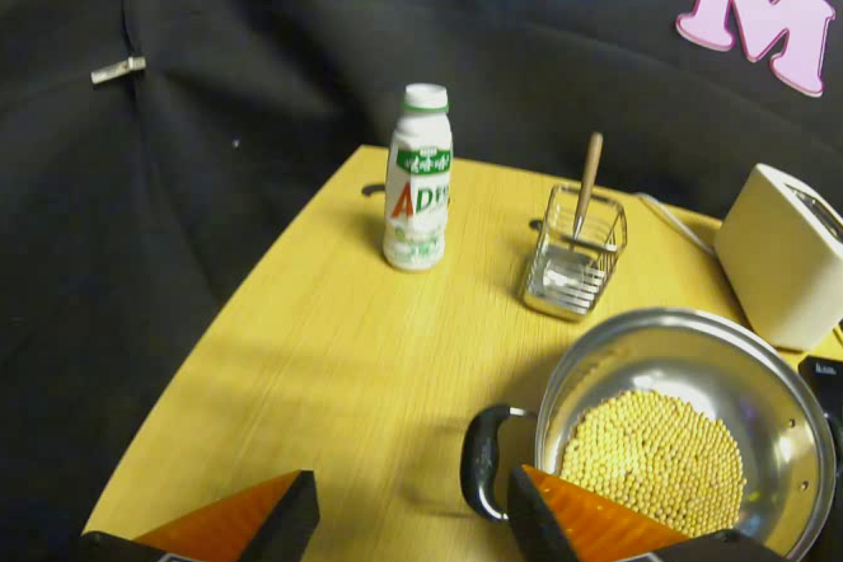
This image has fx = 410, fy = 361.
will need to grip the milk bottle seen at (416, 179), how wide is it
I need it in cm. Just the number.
5.4
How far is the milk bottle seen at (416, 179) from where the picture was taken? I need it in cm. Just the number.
33.5
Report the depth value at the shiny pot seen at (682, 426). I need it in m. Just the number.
0.281
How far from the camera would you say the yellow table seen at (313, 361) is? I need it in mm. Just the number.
322
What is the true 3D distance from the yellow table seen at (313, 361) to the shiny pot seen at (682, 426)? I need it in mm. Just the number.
317
